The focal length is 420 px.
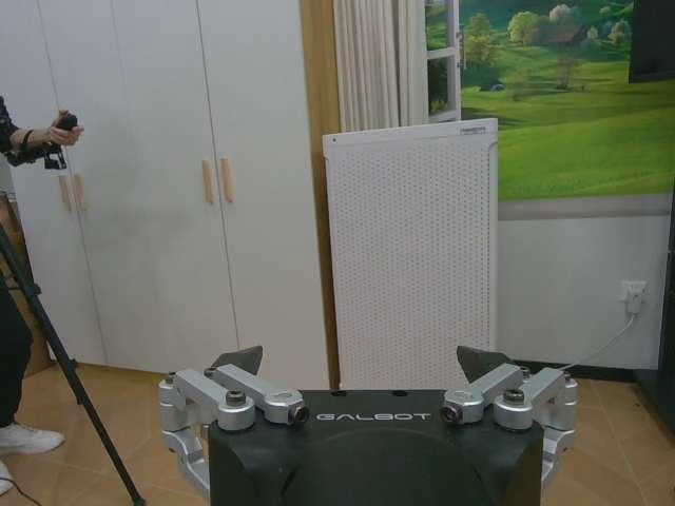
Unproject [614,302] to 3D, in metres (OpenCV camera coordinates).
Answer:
(1.127, 0.174, 1.681)

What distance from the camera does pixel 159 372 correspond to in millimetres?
2026

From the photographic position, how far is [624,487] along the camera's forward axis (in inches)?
46.94

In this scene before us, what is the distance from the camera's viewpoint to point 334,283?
59.79 inches

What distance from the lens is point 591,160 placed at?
1.60 m

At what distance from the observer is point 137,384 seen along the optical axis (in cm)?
197.9

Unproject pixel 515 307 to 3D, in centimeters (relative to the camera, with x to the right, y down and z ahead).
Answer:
(77.8, 21.1, 182.0)

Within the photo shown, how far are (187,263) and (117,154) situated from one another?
0.55 metres

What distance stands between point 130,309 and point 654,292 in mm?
2236

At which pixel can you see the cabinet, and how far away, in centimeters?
[269,232], 158.7 centimeters

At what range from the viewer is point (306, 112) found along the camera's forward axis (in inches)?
56.94

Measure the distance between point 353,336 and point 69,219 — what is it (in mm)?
1461

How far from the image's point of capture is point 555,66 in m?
1.58

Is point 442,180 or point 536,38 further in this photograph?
point 536,38

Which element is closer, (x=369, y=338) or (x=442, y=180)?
(x=442, y=180)

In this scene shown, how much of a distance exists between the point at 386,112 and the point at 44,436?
1826 millimetres

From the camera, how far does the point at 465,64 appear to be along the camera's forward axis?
168.6 centimetres

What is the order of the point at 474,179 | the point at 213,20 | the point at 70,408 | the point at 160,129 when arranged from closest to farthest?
the point at 474,179
the point at 213,20
the point at 160,129
the point at 70,408
